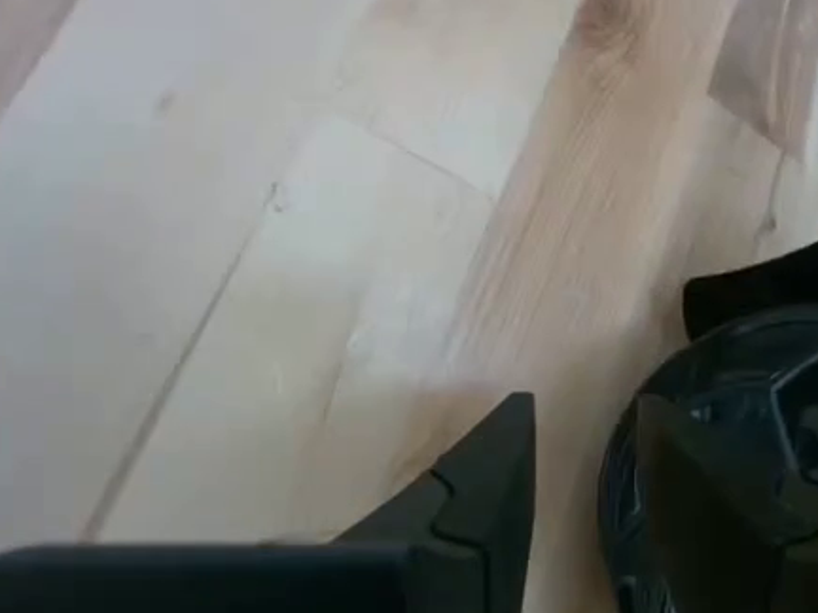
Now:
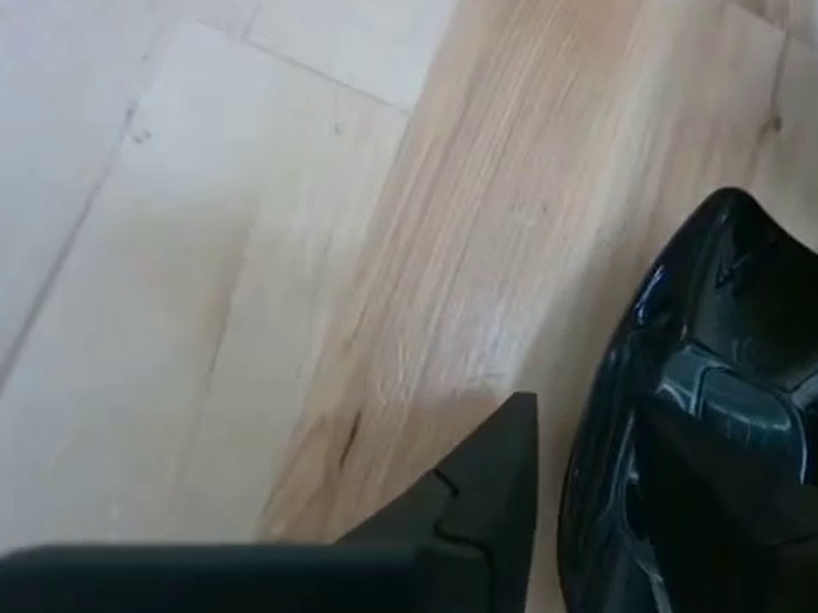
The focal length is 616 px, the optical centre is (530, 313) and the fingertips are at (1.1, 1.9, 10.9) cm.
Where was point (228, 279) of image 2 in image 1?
[345, 332]
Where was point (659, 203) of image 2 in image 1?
[681, 287]
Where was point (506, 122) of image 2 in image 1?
[570, 212]
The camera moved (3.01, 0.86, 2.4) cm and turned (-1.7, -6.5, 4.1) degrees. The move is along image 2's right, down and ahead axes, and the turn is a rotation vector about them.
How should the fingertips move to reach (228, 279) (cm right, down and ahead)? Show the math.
In image 1: (345, 332)
Lens distortion: small
With the camera's turn undone = (345, 332) rotated by (1.7, 6.5, -4.1) degrees = (420, 324)
Parallax in x = 420 - 228 = 192 px
Pixels from centre = 420 - 530 = -110 px
Depth = (focal length × move right - pixels from centre × move ahead) / parallax = (616 × 3.01 - (-110) × 2.4) / 192 = (1854.16 - (-264)) / 192 = 2118.16 / 192 = 11.0 cm
Right of the camera = (x - centre x) × depth / focal length = (228 - 530) × 11.0 / 616 = -5.4 cm
Down from the camera = (y - centre y) × depth / focal length = (279 - 313) × 11.0 / 616 = -0.6 cm
From the fingertips = (right, down, depth) - fingertips = (-5.4, -0.6, 11.0) - (1.1, 1.9, 10.9) = (-6.5, -2.5, 0.1) cm
Between the fingers? no
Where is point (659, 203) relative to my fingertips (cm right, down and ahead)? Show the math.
In image 1: (681, 287)
Lens distortion: small
With the camera's turn undone = (681, 287) rotated by (1.7, 6.5, -4.1) degrees = (755, 254)
Parallax in x = 755 - 659 = 96 px
Pixels from centre = 755 - 530 = 225 px
Depth = (focal length × move right - pixels from centre × move ahead) / parallax = (616 × 3.01 - 225 × 2.4) / 96 = (1854.16 - 540) / 96 = 1314.16 / 96 = 13.7 cm
Right of the camera = (x - centre x) × depth / focal length = (659 - 530) × 13.7 / 616 = 2.9 cm
Down from the camera = (y - centre y) × depth / focal length = (203 - 313) × 13.7 / 616 = -2.4 cm
From the fingertips = (right, down, depth) - fingertips = (2.9, -2.4, 13.7) - (1.1, 1.9, 10.9) = (1.8, -4.3, 2.8) cm
Between the fingers? no
